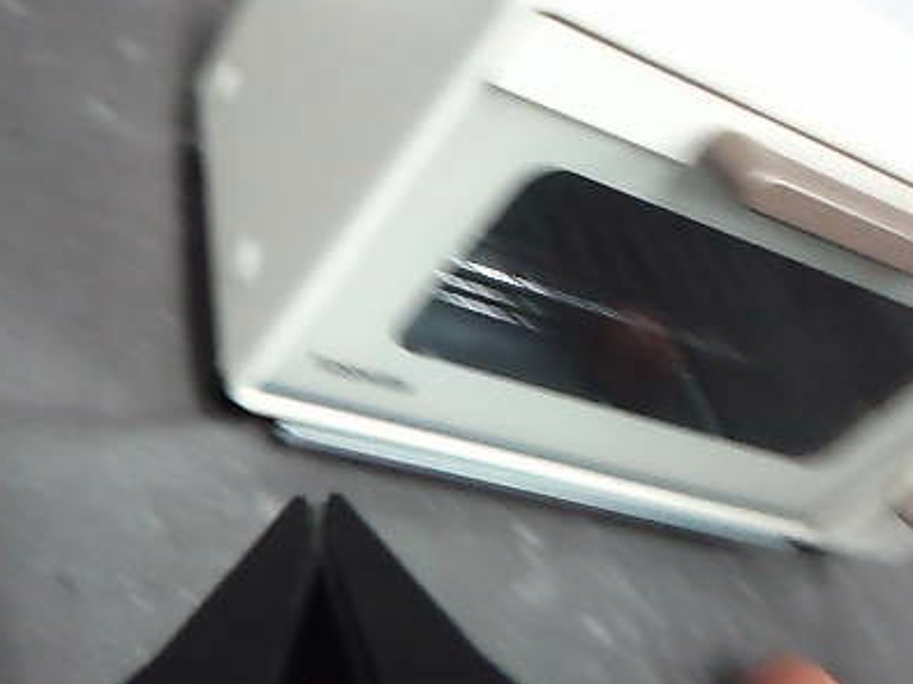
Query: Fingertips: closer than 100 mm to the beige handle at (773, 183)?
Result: Nope.
